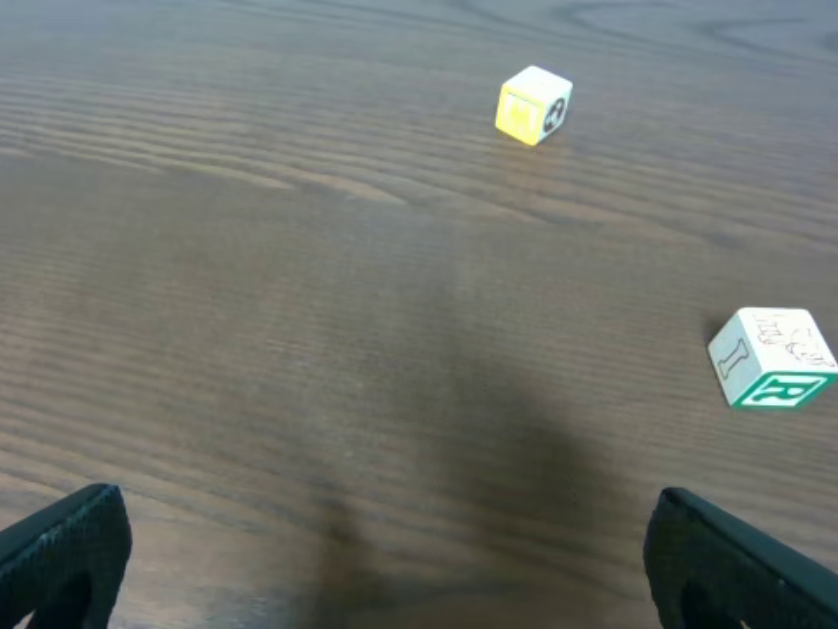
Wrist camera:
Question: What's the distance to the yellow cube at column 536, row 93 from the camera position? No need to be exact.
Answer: That's 32 cm.

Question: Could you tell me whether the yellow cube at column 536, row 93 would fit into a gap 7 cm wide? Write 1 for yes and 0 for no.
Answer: 1

